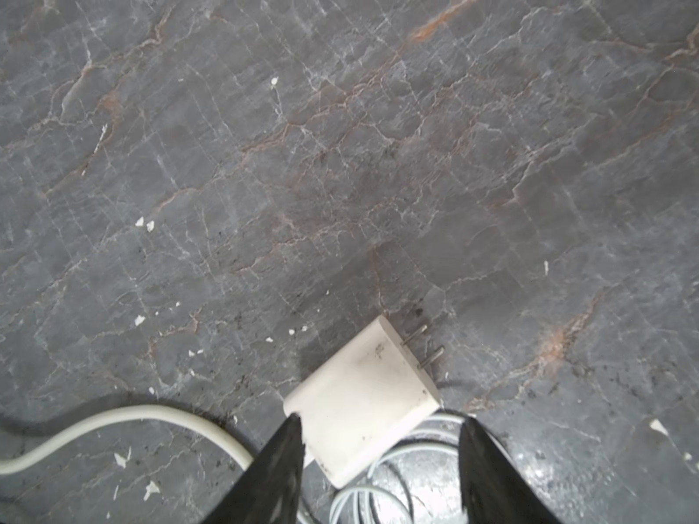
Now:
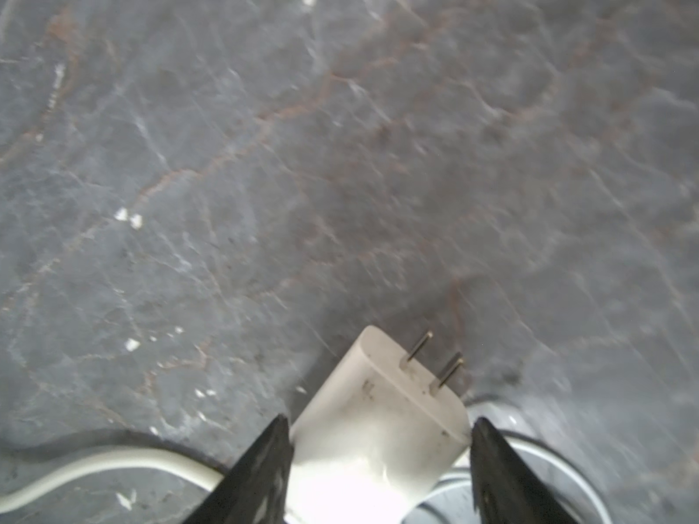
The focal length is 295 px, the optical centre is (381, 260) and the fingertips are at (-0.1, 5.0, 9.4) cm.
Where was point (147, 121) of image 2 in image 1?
[164, 157]
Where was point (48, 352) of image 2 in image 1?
[69, 334]
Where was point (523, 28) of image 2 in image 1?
[401, 93]
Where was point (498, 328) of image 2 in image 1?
[404, 277]
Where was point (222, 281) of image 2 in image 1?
[212, 263]
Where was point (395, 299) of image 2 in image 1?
[335, 263]
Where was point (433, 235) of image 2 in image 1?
[357, 218]
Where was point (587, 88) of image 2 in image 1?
[441, 124]
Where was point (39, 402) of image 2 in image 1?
[54, 379]
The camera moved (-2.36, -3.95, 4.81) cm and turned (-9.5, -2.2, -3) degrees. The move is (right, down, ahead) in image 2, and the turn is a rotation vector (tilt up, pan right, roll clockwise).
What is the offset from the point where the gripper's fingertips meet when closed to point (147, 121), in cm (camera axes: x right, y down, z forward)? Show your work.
In image 1: (164, 157)
Lens distortion: small
Corrected for the turn = (164, 157) rotated by (9.5, 2.2, 3) degrees = (172, 90)
Disparity in y = 90 − 121 = -31 px
Pixels from centre = 90 − 260 = -170 px
Depth = (focal length × move down − pixels from centre × move ahead) ÷ disparity = (295 × (-3.95) − (-170) × 4.81) ÷ (-31) = (-1165.25 − (-817.7)) ÷ (-31) = -347.55 ÷ (-31) = 11.2 cm
Right of the camera ≈ -8.9 cm
Down from the camera ≈ -5.0 cm
Offset = (right, down, depth) − fingertips = (-8.9, -5.0, 11.2) − (-0.1, 5.0, 9.4) = (-8.8, -10.0, 1.8) cm
Between the fingers? no
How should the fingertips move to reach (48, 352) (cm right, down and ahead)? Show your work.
In image 1: (69, 334)
Lens distortion: small
Corrected for the turn = (69, 334) rotated by (9.5, 2.2, 3) degrees = (97, 267)
Disparity in y = 267 − 352 = -85 px
Pixels from centre = 267 − 260 = 7 px
Depth = (focal length × move down − pixels from centre × move ahead) ÷ disparity = (295 × (-3.95) − 7 × 4.81) ÷ (-85) = (-1165.25 − 33.67) ÷ (-85) = -1198.92 ÷ (-85) = 14.1 cm
Right of the camera ≈ -16.0 cm
Down from the camera ≈ 4.1 cm
Offset = (right, down, depth) − fingertips = (-16.0, 4.1, 14.1) − (-0.1, 5.0, 9.4) = (-15.9, -0.9, 4.7) cm
Between the fingers? no
